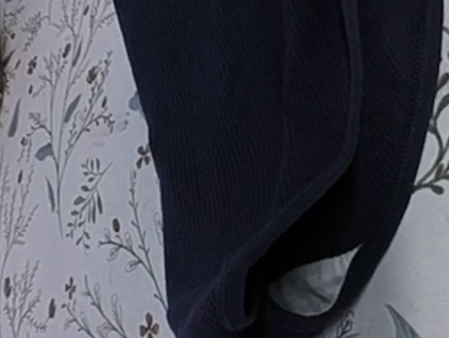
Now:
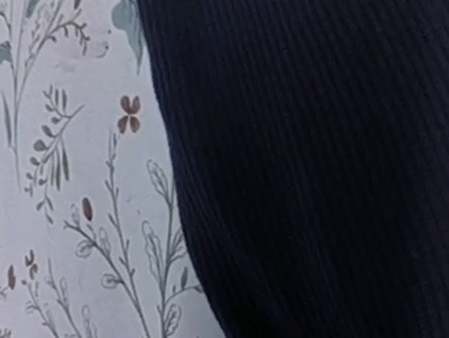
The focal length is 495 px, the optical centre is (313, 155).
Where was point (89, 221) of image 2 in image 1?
[117, 232]
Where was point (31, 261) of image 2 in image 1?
[70, 286]
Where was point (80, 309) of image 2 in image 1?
[109, 299]
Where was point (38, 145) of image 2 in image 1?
[77, 201]
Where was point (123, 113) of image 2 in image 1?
[139, 156]
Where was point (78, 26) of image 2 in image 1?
[106, 117]
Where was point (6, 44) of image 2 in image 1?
[48, 145]
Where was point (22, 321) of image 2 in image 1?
out of view
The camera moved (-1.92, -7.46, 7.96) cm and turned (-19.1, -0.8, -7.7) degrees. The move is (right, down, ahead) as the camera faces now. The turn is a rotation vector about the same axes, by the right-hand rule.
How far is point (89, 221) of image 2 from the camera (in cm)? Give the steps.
Match in image 1: (117, 232)
Lens distortion: too large to triangulate
Estimated depth ≈ 15.3 cm
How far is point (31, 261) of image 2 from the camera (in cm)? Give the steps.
Match in image 1: (70, 286)
Lens distortion: too large to triangulate
Estimated depth ≈ 17.9 cm
